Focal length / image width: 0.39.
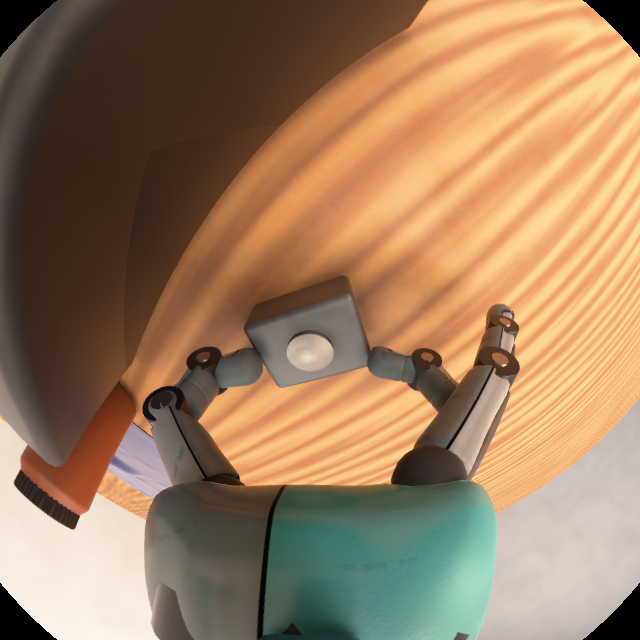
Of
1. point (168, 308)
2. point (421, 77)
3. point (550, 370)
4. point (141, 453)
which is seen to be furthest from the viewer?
point (141, 453)

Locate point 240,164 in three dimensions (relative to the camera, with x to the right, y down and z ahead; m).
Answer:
(-0.030, -0.059, 0.078)

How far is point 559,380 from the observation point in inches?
6.49

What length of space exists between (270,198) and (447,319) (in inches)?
4.39

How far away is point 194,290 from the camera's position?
11.9 cm

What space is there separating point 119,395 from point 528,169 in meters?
0.315

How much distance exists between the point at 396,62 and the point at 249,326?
0.137 meters

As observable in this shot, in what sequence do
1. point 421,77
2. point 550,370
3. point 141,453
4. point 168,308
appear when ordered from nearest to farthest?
point 421,77
point 168,308
point 550,370
point 141,453

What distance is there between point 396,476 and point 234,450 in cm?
20.3

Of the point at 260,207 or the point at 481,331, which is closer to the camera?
the point at 260,207

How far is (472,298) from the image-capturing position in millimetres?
122

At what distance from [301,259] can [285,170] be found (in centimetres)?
4.1

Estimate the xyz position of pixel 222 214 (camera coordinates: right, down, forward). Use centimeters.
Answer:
(-4.4, -4.8, 10.1)

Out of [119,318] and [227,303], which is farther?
[227,303]

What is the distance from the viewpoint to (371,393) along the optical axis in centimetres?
15.7

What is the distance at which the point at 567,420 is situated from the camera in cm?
21.6

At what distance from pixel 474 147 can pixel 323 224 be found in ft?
0.276

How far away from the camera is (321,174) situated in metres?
0.093

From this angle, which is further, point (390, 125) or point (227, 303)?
point (227, 303)

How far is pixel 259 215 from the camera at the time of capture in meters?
0.102

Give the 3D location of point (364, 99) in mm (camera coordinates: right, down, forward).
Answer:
(19, -93, 75)

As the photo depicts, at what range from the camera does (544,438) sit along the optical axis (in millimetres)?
231

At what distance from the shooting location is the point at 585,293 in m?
0.117
